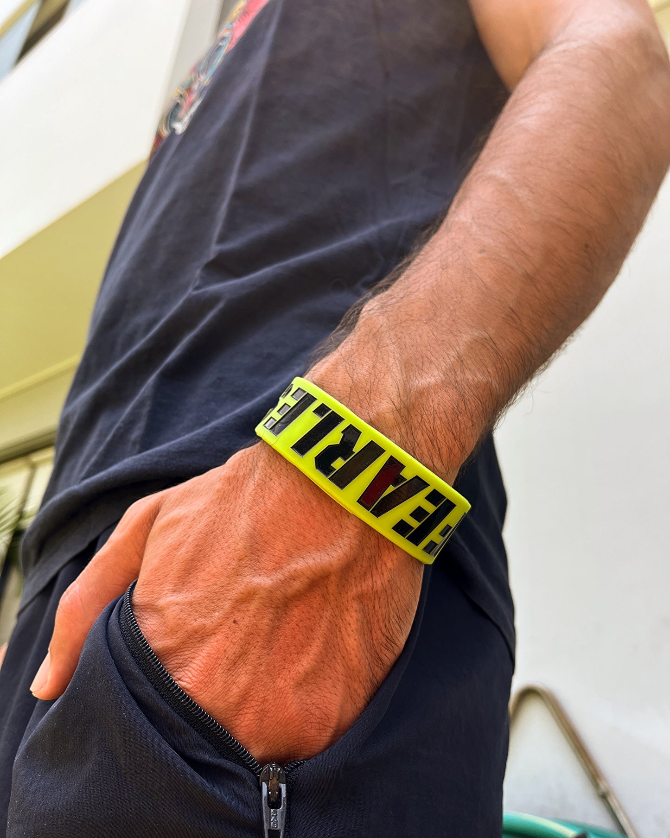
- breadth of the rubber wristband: 2.3 cm.
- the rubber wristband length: 6.3 cm.
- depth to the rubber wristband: 17.9 cm.
